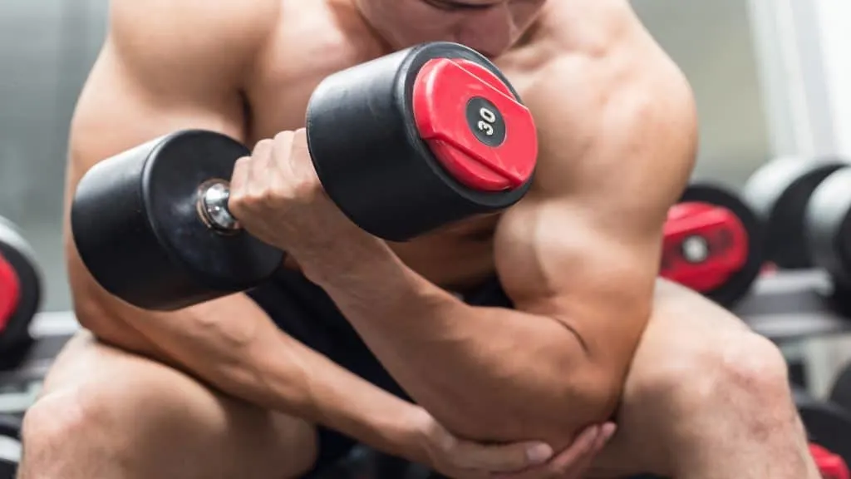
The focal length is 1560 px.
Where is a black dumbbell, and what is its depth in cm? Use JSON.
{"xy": [356, 151], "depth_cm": 114.7}
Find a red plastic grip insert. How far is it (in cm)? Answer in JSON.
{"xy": [457, 130], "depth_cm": 112.1}
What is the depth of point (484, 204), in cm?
113.8
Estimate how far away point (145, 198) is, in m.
1.269
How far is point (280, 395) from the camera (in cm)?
155.2
